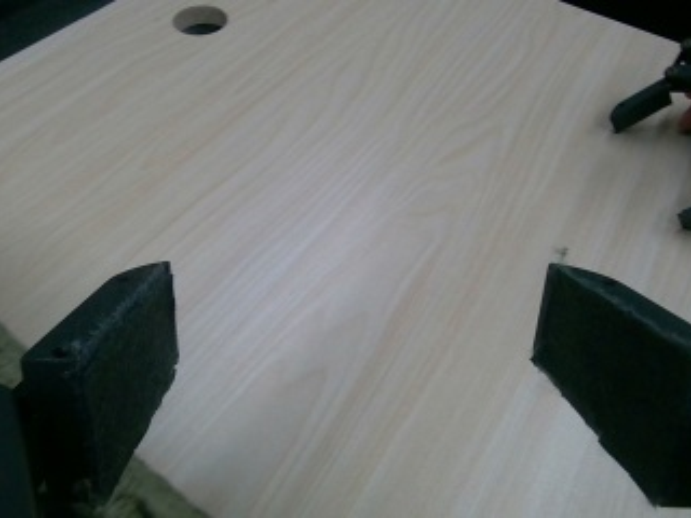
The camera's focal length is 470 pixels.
[request] What's the distance from my viewpoint to the point at (430, 165)?
[reply] 13.4 in
[request] I'd like the distance from the camera to the point at (478, 143).
[reply] 14.1 in
[request] Is the point at (329, 404) more in the foreground than the point at (648, 439)?
[reply] no
[request] Depth reading at the point at (502, 249)?
[reply] 12.0 in
